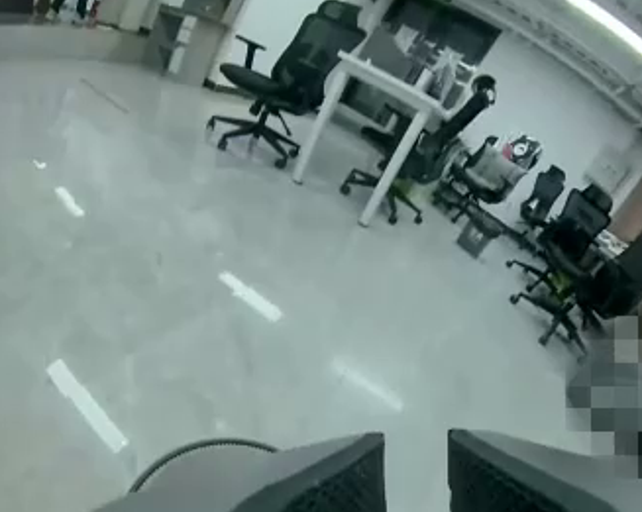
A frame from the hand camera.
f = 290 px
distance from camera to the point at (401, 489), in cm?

Approximately 51.4 cm

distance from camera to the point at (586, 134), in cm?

Approximately 302.5 cm

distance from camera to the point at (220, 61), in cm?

Approximately 295.9 cm

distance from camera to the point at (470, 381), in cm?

Approximately 87.8 cm

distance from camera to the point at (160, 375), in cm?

Approximately 59.6 cm

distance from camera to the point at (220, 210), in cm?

Approximately 121.6 cm

